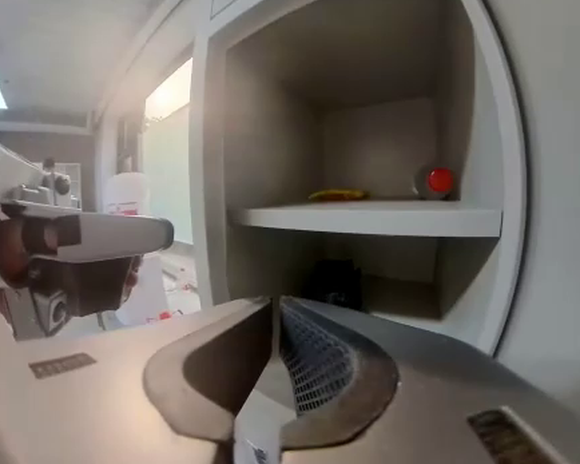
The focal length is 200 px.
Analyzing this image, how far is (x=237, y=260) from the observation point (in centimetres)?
26.4

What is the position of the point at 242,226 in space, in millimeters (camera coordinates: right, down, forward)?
(-63, -6, 264)

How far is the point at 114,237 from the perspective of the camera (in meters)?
0.102

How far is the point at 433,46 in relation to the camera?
0.592ft

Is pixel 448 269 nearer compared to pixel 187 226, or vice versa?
pixel 448 269

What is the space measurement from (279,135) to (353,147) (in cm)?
23.8

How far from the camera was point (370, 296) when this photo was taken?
430mm

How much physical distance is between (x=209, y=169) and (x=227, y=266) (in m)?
0.123

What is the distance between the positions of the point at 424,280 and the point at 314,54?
0.524 metres

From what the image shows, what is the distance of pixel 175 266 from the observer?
1655 mm

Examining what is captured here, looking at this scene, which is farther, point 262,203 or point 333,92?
point 333,92

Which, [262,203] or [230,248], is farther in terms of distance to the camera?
[262,203]

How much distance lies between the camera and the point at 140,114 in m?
1.999

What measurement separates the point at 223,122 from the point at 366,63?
0.256 m

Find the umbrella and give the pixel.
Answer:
[332,284]

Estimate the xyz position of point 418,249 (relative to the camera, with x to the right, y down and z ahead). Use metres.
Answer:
(0.306, 0.049, 0.442)

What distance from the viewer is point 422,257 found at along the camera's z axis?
440 mm

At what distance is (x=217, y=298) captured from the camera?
9.50 inches
